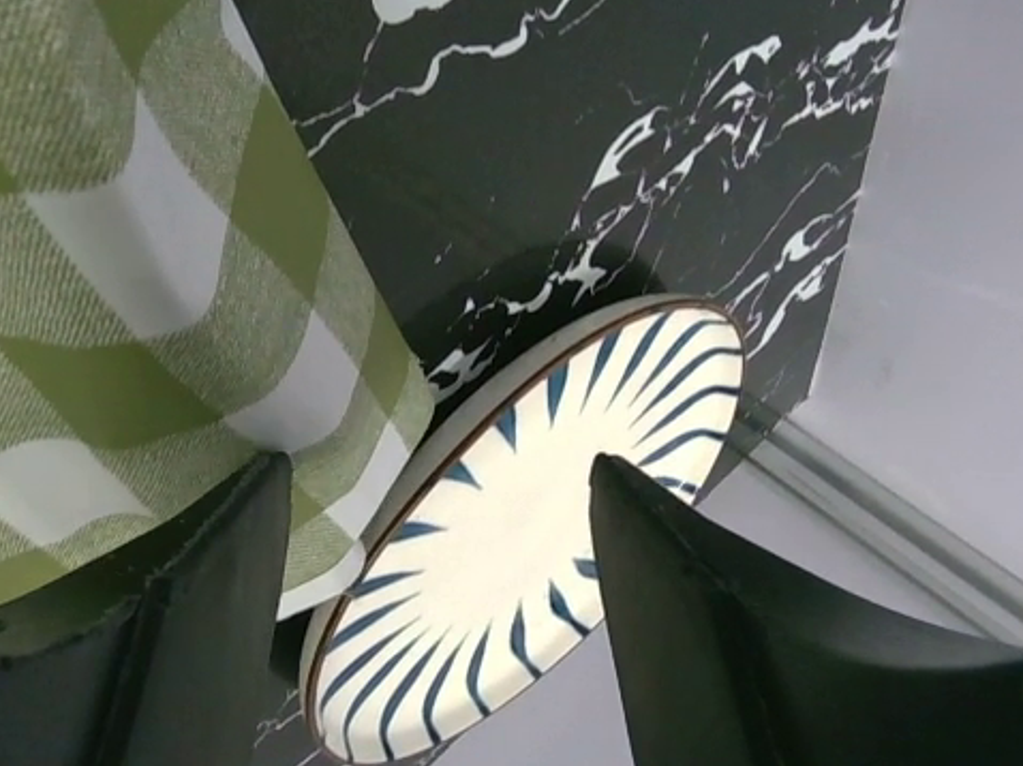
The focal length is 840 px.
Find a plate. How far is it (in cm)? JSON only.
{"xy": [476, 591], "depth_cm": 30.4}
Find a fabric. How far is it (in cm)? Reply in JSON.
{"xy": [63, 281], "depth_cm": 10.3}
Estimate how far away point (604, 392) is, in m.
0.277
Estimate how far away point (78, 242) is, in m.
0.097
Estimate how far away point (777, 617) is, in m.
0.074
